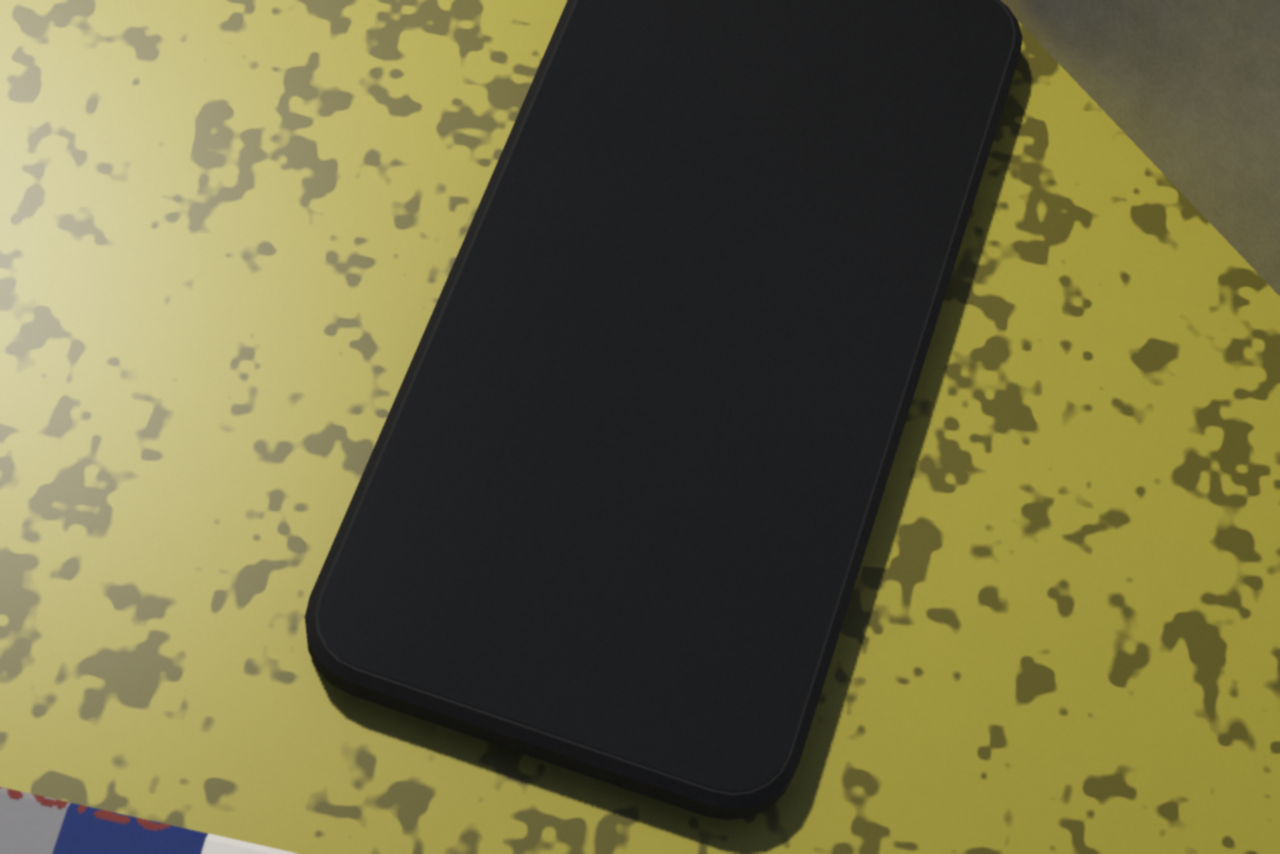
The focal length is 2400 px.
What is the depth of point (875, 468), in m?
0.367
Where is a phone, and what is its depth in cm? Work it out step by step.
Pixel: (669, 388)
Edge pixels: (446, 281), (904, 424)
Size in the image = √((904 - 446)² + (424 - 281)²) = 480 px
Real size ≈ 7.5 cm
Distance from the camera = focal length × real size / size in the image = 2400 × 7.5 / 480 = 37.5 cm
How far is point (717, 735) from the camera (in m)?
0.345
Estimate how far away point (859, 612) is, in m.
0.364
